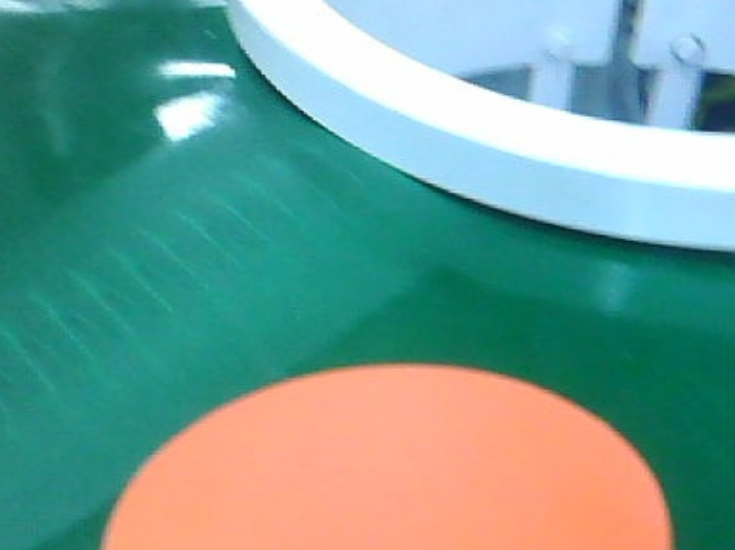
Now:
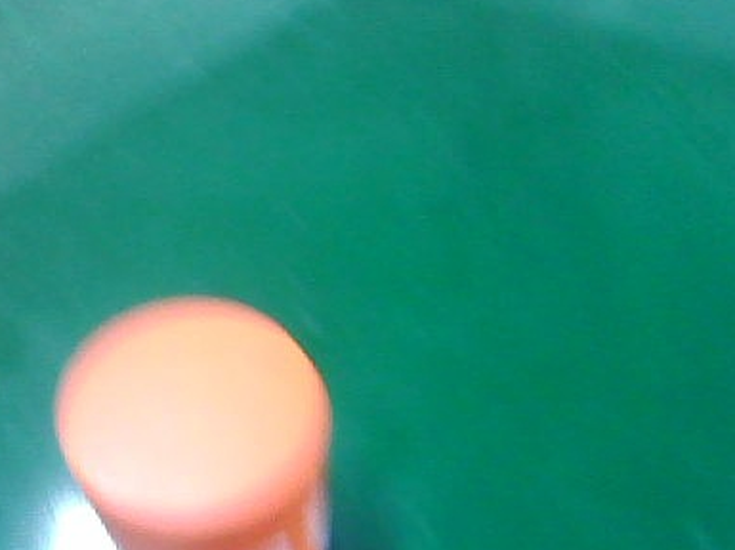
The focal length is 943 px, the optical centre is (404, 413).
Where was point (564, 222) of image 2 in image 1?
hidden
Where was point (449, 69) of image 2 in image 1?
[482, 365]
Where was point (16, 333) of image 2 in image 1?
out of view
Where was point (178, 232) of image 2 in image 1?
hidden
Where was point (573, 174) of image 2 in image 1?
hidden
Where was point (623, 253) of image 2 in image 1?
hidden
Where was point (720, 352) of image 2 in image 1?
out of view
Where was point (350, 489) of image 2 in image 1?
out of view
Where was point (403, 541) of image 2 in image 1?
out of view
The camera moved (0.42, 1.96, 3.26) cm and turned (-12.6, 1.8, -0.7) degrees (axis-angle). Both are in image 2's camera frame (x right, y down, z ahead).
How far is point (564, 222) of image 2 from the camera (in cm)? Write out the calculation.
Match in image 1: hidden, so can't triangulate
Depth by eye ≈ 30.3 cm
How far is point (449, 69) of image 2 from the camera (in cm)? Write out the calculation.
Match in image 1: (482, 365)
Lens distortion: small
Corrected for the turn = (482, 365) rotated by (12.6, -1.8, 0.7) degrees = (456, 152)
Shift in y = 152 − 69 = 83 px
Pixels from centre = 152 − 413 = -261 px
Depth = (focal length × move down − pixels from centre × move ahead) / shift = (943 × 1.96 − (-261) × 3.26) / 83 = (1848.28 − (-850.86)) / 83 = 2699.14 / 83 = 32.5 cm
